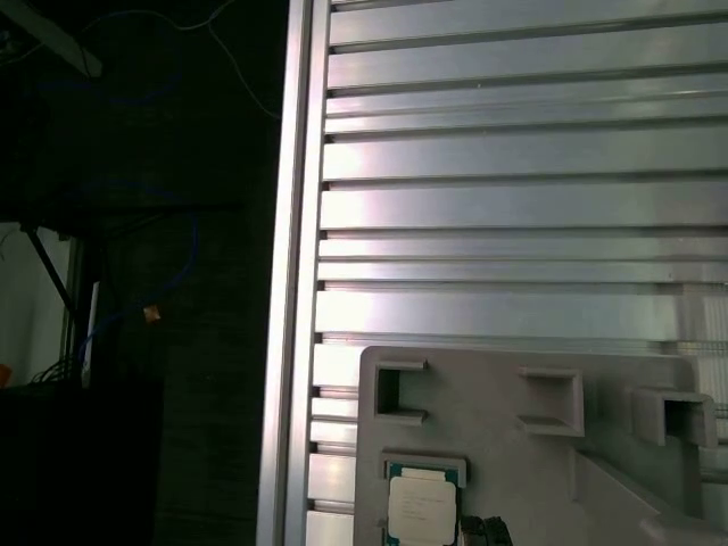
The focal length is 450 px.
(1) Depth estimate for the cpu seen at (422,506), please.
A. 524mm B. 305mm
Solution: B
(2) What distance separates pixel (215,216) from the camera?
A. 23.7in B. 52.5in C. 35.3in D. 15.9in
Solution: B
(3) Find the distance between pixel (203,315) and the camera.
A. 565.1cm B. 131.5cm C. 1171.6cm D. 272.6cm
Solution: B
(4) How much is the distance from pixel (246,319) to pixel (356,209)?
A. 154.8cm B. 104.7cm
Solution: B
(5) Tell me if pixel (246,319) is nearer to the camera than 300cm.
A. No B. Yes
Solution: B
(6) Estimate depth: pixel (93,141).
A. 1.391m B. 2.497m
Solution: A
